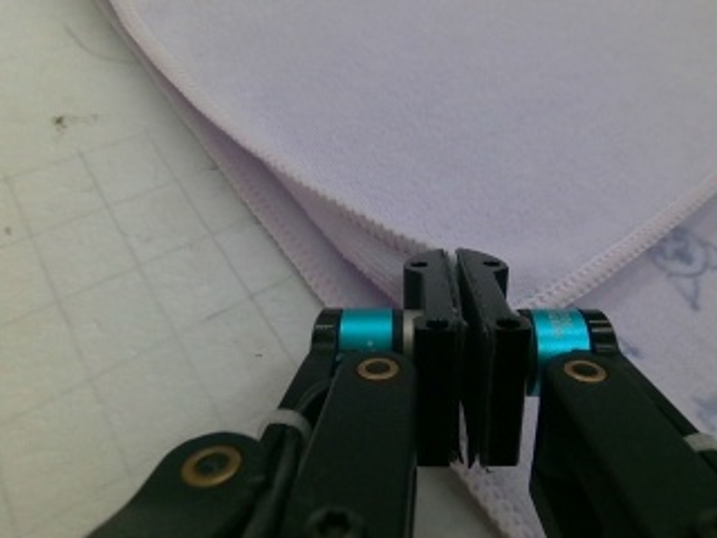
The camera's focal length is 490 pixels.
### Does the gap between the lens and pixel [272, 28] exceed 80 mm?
Yes

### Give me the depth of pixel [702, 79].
196 mm

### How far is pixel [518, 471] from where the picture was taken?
87 mm

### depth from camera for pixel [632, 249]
135 mm

